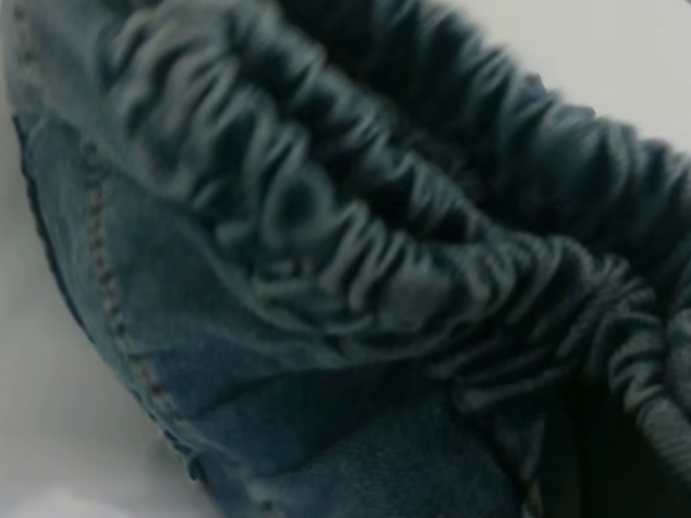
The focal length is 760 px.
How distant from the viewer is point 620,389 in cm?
11.5

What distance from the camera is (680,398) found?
4.22 inches

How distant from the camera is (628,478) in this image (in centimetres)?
9.4

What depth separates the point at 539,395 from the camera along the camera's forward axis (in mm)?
129

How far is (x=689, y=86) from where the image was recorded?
0.67 metres

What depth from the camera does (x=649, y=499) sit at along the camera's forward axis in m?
0.09

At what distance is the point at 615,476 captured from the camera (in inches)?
3.72

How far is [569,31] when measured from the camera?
1.817 ft

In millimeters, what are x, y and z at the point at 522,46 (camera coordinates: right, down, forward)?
(119, -143, 515)

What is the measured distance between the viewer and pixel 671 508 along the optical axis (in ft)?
0.29
